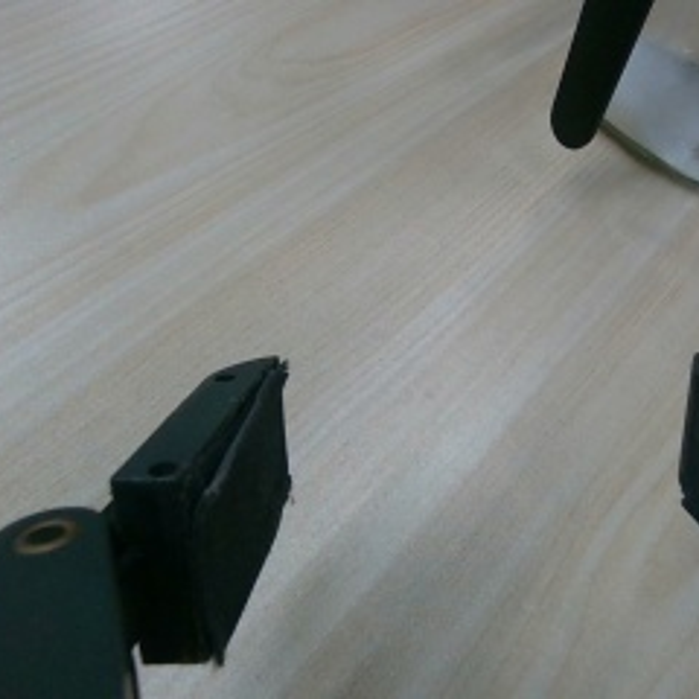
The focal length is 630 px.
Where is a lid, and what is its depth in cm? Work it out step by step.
Position in the image: (601, 68)
Edge pixels: (569, 56), (620, 78)
Apparent size = sqrt((620 - 569)^2 + (78 - 56)^2) = 56 px
Actual size ≈ 1.4 cm
Depth = focal length * actual size / apparent size = 630 * 1.4 / 56 = 15.8 cm
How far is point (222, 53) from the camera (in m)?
0.226
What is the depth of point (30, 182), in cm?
18.2
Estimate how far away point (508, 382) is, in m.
0.154
